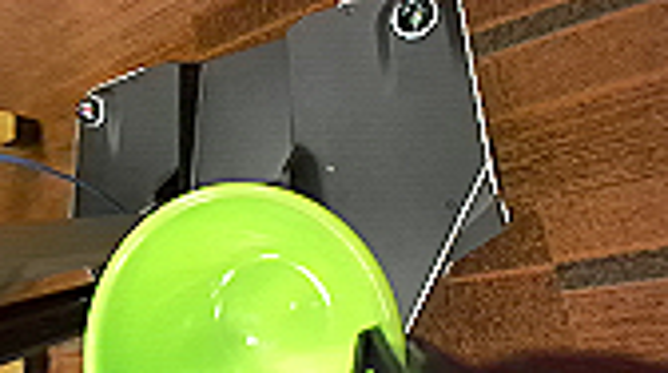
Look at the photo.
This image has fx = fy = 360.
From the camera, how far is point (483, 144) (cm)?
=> It's 39.2 cm away.
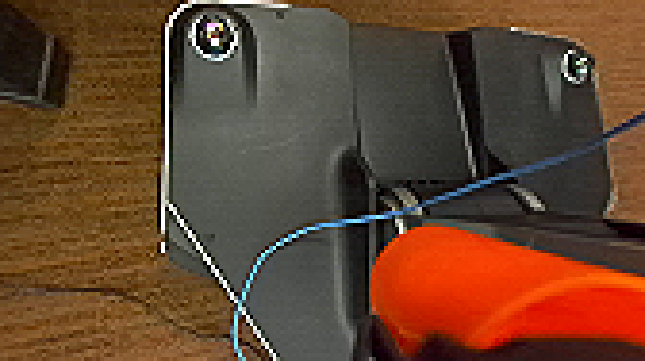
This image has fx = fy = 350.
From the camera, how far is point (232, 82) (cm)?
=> It's 41.9 cm away.
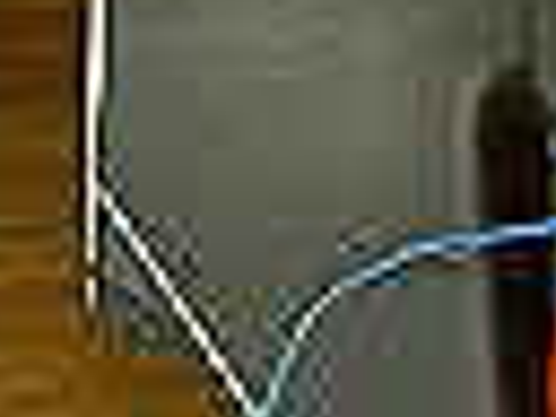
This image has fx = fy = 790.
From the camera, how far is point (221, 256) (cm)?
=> It's 40.6 cm away.
